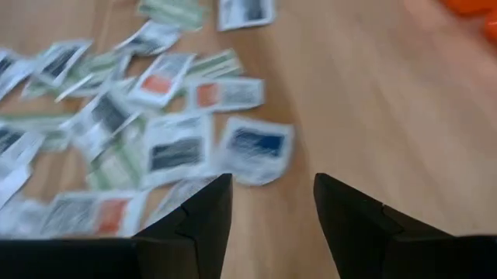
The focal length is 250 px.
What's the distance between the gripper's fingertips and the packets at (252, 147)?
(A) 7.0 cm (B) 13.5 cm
A
